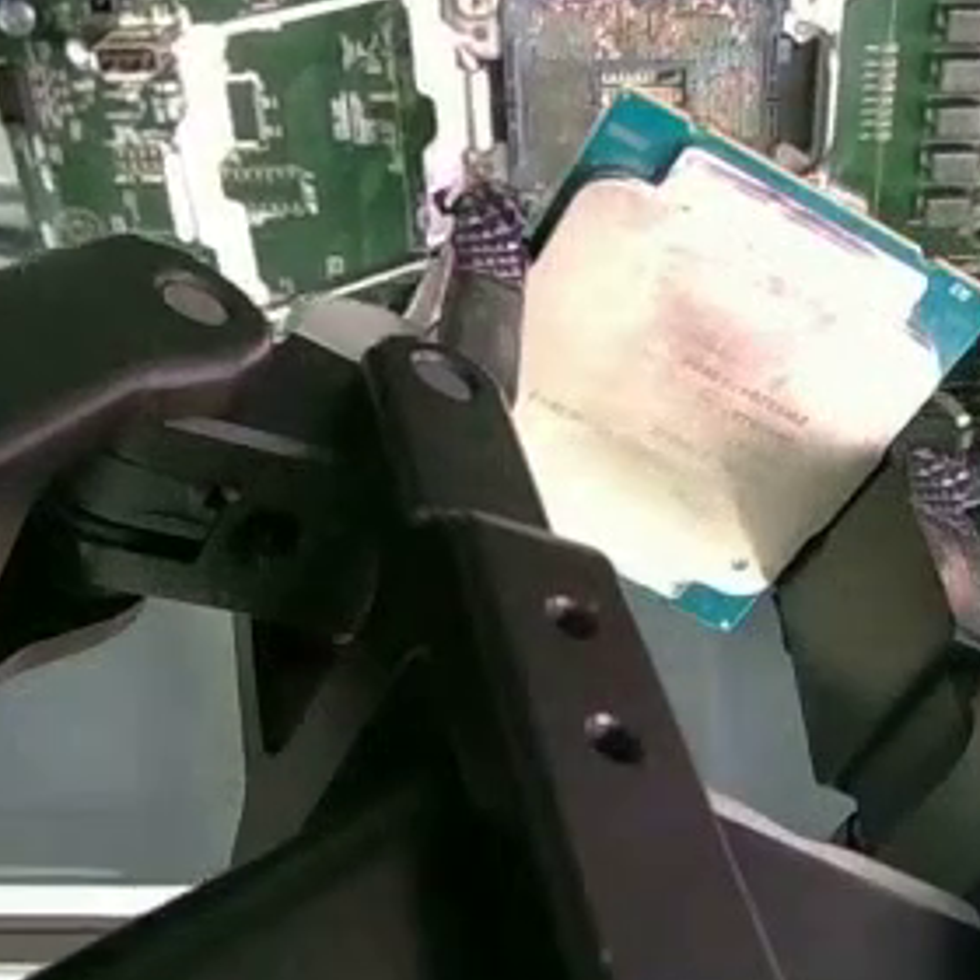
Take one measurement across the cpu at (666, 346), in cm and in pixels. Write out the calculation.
Physical span: about 4.3 cm
Opposite edges: (530, 262), (870, 471)
Span in the image = sqrt((870 - 530)^2 + (471 - 262)^2) = 399 px
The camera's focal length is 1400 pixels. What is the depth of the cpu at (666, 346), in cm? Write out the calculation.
Distance from the camera = focal length * physical span / span in the image = 1400 * 4.3 / 399 = 15.1 cm
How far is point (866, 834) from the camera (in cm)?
12.5
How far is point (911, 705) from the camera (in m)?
0.13
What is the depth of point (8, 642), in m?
0.10
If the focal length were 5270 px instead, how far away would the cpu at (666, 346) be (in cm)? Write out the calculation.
Distance from the camera = focal length * physical span / span in the image = 5270 * 4.3 / 399 = 56.8 cm
